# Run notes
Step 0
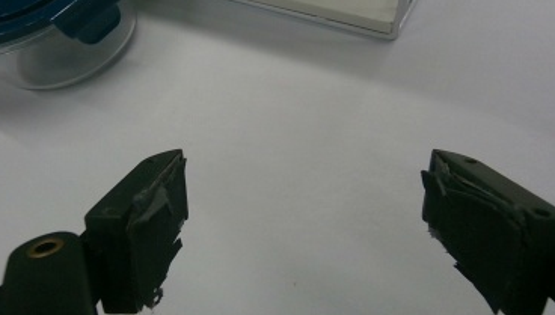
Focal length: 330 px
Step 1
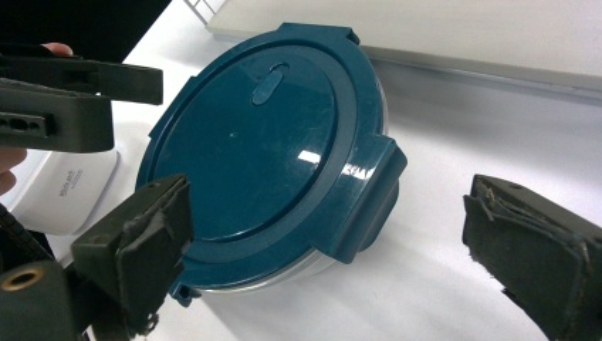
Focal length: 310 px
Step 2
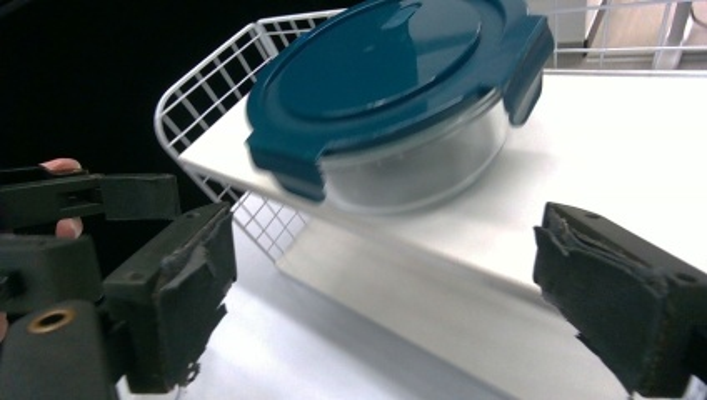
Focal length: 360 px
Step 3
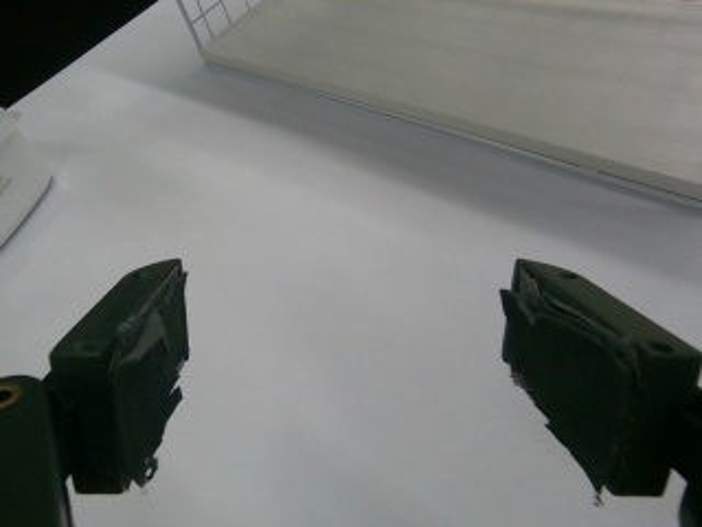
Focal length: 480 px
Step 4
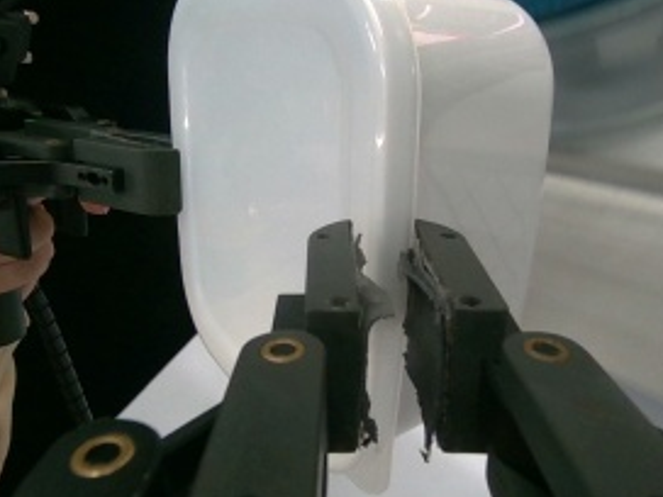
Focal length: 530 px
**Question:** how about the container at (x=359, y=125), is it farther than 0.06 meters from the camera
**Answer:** Yep

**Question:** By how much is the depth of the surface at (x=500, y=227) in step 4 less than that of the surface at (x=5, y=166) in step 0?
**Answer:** 0.083 meters

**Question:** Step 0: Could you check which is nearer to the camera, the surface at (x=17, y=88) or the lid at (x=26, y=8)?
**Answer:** The lid at (x=26, y=8)

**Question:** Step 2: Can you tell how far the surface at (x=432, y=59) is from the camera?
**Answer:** 0.164 meters

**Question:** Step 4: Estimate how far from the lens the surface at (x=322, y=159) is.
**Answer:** 0.129 meters

